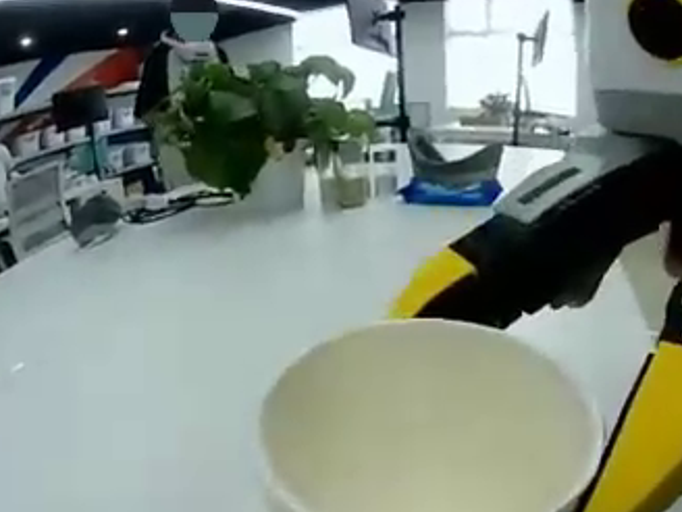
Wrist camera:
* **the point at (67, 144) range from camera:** 4490 mm
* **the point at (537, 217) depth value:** 136 mm
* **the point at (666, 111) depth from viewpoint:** 109 mm
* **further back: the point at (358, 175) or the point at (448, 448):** the point at (358, 175)
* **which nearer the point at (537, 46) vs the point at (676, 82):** the point at (676, 82)
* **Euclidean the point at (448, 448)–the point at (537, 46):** 3146 mm
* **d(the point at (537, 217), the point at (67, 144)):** 5720 mm
